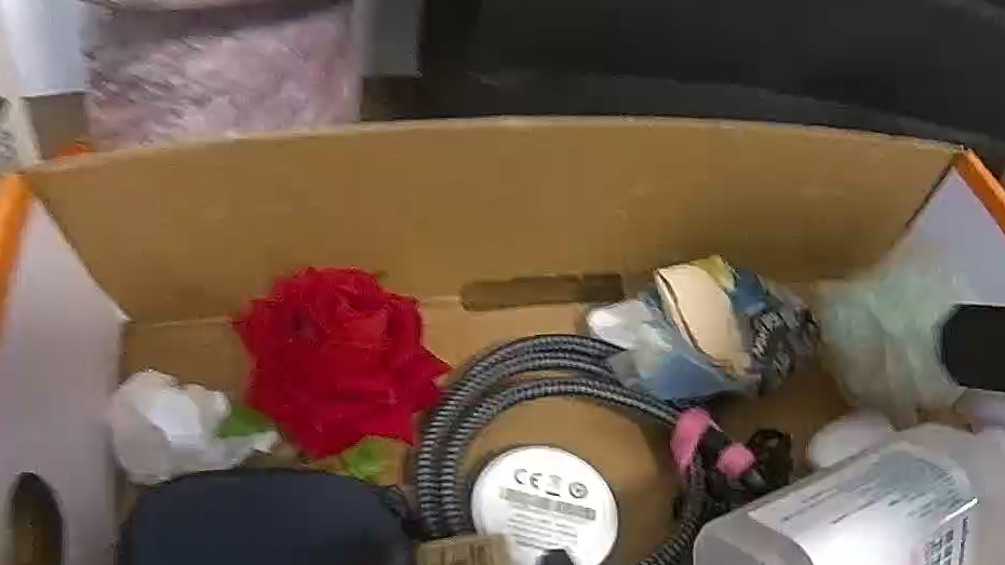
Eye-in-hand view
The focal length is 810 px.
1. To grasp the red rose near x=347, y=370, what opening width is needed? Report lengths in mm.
approximately 47 mm
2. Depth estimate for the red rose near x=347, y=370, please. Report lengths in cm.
approximately 20.9 cm
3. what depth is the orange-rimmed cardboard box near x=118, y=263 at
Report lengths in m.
approximately 0.214 m
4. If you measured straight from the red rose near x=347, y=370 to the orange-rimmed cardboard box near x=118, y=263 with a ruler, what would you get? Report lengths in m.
approximately 0.076 m
